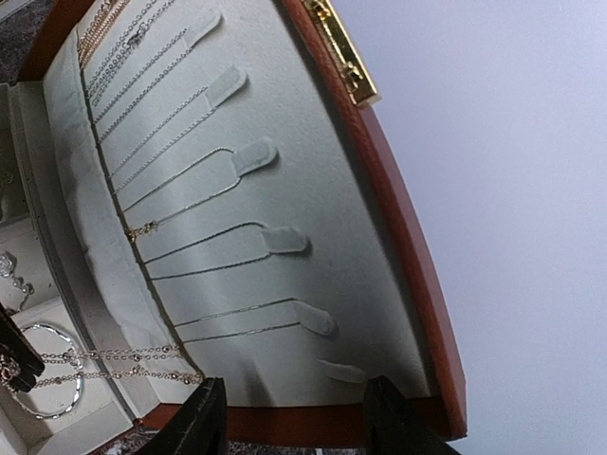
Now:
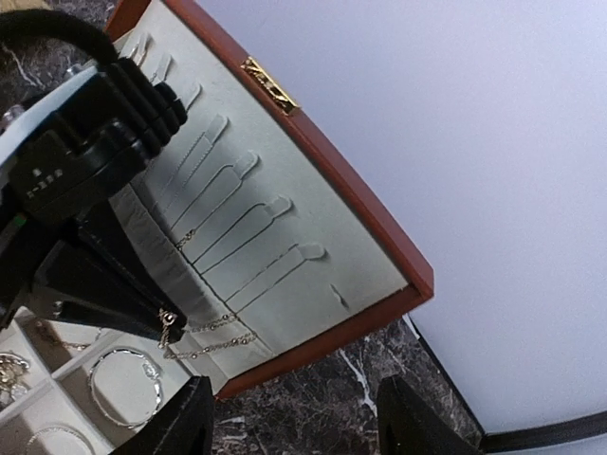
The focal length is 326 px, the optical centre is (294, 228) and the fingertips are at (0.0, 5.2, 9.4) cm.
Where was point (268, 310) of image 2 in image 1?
[229, 357]
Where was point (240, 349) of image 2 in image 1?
[179, 386]
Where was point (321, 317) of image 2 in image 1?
[297, 391]
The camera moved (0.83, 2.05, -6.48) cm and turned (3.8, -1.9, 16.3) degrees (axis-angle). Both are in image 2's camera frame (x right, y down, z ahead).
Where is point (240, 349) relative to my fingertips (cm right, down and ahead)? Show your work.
In image 1: (179, 386)
Lens distortion: too large to triangulate
Estimated depth ≈ 20.5 cm
Right of the camera ≈ -3.6 cm
Down from the camera ≈ 8.1 cm
From the fingertips = (right, down, depth) - fingertips = (-3.6, 8.1, 20.5) - (0.0, 5.2, 9.4) = (-3.6, 2.9, 11.1) cm
Between the fingers? no
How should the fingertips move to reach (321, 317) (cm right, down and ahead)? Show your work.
In image 1: (297, 391)
Lens distortion: too large to triangulate
Estimated depth ≈ 17.2 cm
Right of the camera = (x - centre x) × depth / focal length = (321 - 294) × 17.2 / 326 = 1.4 cm
Down from the camera = (y - centre y) × depth / focal length = (317 - 228) × 17.2 / 326 = 4.7 cm
From the fingertips = (right, down, depth) - fingertips = (1.4, 4.7, 17.2) - (0.0, 5.2, 9.4) = (1.4, -0.5, 7.8) cm
Between the fingers? no
